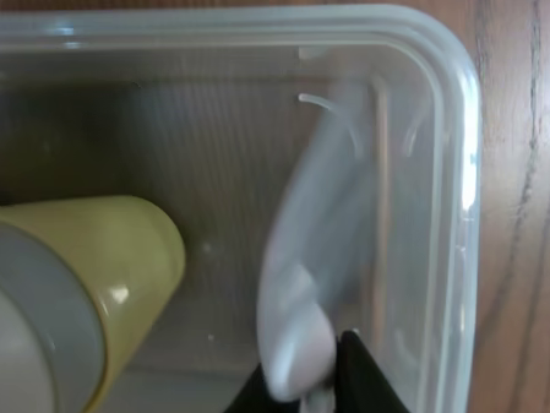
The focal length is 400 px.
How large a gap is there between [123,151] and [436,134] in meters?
0.144

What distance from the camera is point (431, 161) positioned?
0.566ft

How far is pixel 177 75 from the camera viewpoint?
7.13 inches

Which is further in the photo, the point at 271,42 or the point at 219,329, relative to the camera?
the point at 219,329

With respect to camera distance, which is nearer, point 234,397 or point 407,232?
point 234,397

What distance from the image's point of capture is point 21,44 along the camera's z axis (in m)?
0.191

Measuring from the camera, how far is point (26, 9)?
0.186 m

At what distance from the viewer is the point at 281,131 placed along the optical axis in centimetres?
17.9

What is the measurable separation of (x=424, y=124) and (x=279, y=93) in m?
0.064

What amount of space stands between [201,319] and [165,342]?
0.088ft

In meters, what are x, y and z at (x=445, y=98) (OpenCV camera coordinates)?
(0.073, -0.046, 0.164)

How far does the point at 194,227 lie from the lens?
20.0 centimetres

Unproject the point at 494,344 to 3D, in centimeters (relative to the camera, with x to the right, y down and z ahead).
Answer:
(11.3, 7.1, 19.3)

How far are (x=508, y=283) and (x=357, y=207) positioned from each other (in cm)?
8.4

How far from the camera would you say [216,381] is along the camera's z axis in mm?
228

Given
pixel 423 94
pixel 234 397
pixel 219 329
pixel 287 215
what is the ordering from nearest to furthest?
pixel 234 397
pixel 423 94
pixel 287 215
pixel 219 329

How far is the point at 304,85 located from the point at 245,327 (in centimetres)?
12.8

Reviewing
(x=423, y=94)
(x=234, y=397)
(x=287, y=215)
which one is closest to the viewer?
(x=234, y=397)

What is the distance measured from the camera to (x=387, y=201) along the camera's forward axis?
18.1cm

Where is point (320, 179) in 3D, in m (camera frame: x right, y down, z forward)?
(0.021, -0.012, 0.183)

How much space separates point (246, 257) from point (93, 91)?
10.5cm

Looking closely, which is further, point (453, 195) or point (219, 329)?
point (219, 329)

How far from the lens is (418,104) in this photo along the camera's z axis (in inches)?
6.56
